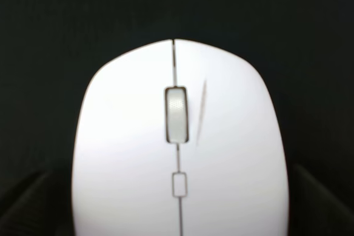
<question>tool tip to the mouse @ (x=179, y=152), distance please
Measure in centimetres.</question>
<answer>2.6 cm from the fingertips.</answer>
